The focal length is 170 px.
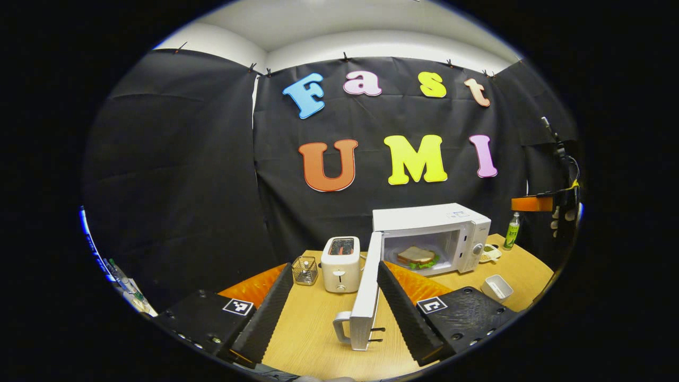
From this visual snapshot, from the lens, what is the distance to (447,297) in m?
0.065

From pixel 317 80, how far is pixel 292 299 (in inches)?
46.40

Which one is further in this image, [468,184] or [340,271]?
[468,184]

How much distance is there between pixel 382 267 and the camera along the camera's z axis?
131 mm

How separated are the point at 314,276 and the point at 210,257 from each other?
0.491m

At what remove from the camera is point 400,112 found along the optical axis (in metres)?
0.754

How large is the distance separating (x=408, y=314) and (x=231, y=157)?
86.9cm

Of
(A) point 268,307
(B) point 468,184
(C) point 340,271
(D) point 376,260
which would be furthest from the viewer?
(B) point 468,184

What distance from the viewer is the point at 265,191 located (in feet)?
2.795

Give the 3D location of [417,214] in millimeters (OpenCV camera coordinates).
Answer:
(274, 81, 538)

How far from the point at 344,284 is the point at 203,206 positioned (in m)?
0.654

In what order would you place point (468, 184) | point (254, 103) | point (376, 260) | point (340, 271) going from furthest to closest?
point (254, 103) → point (468, 184) → point (340, 271) → point (376, 260)

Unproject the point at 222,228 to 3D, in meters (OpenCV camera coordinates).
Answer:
(-0.528, 0.178, 0.626)

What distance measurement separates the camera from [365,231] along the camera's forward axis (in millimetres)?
820

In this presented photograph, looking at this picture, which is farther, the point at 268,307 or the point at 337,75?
the point at 337,75

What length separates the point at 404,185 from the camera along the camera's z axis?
31.12 inches

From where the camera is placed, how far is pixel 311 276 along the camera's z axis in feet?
1.685

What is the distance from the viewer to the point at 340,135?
801 millimetres

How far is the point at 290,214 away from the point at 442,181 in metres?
0.822

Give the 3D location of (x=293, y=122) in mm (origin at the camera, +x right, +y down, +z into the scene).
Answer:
(-238, -435, 811)

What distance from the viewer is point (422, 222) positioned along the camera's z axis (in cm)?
45.5

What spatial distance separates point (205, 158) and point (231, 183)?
0.190 meters

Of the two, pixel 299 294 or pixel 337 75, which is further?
pixel 337 75
